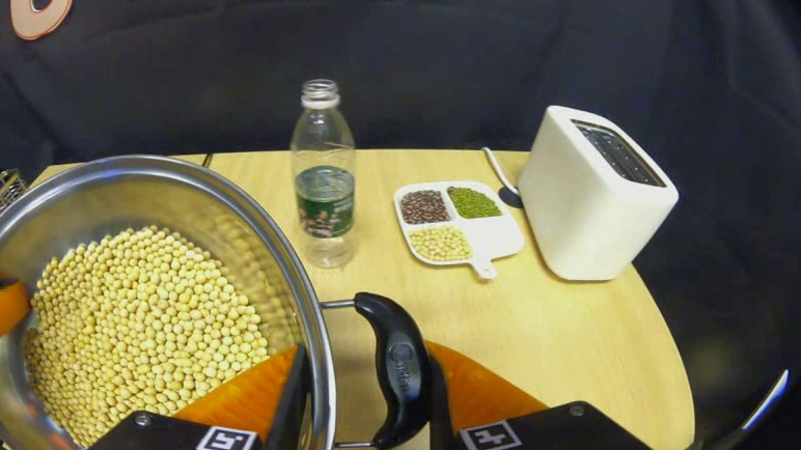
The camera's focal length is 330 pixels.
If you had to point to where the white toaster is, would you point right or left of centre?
right
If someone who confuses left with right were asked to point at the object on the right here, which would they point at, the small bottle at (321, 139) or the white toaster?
the small bottle
